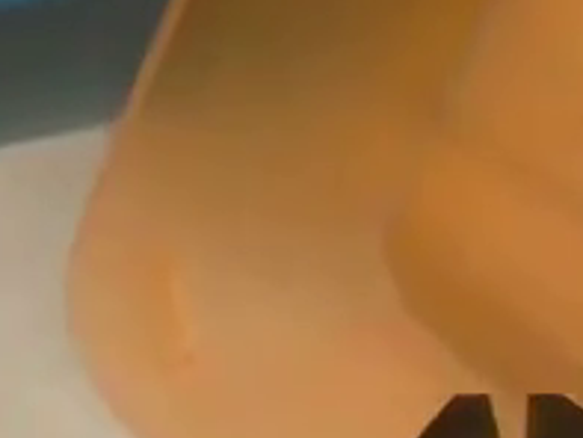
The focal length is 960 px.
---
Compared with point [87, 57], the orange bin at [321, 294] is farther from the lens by 5.7 centimeters.
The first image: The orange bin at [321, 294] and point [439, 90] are 4.5 centimeters apart.
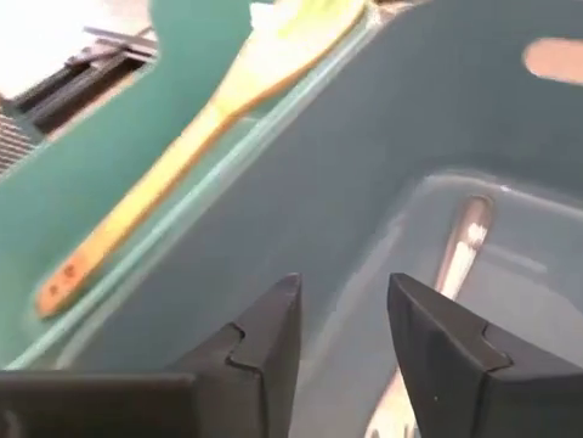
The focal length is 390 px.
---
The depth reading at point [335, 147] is 18.6 centimeters.
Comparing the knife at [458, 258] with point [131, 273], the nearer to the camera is point [131, 273].
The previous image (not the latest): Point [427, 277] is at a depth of 18.8 centimeters.
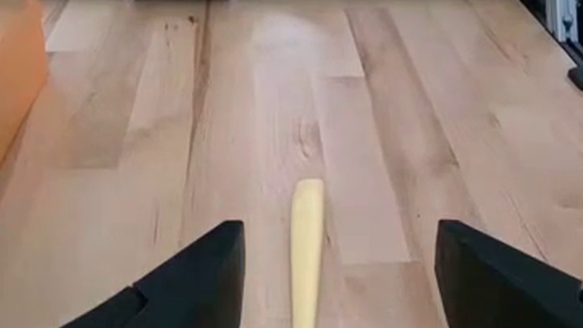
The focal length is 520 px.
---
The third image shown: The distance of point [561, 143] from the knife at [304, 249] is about 21.1 centimeters.
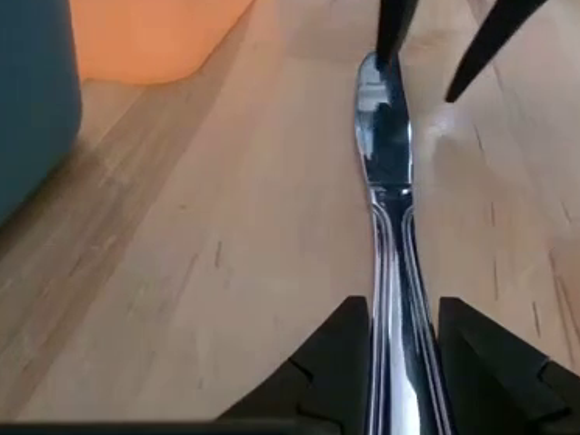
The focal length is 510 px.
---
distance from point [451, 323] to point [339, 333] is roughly 2.1 centimeters
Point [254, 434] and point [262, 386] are 3.4 centimeters apart.
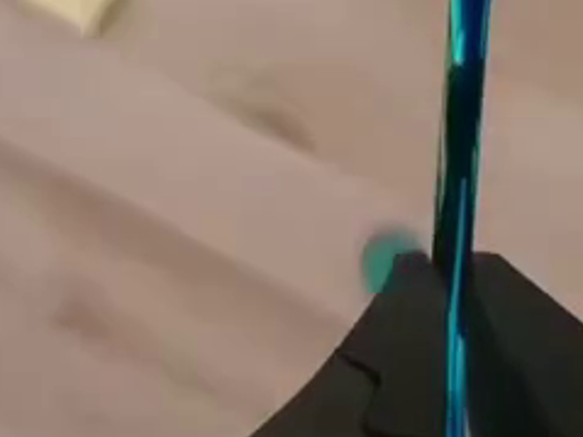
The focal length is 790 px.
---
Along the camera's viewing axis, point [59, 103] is 25.5 centimeters out.
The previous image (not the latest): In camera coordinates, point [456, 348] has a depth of 8.2 centimeters.
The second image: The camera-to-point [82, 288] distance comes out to 26.7 centimeters.
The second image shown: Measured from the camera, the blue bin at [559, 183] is 22.8 centimeters away.
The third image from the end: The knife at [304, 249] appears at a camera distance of 29.4 centimeters.
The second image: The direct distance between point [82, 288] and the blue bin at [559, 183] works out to 31.0 centimeters.
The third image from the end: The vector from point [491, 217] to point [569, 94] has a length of 16.6 centimeters.
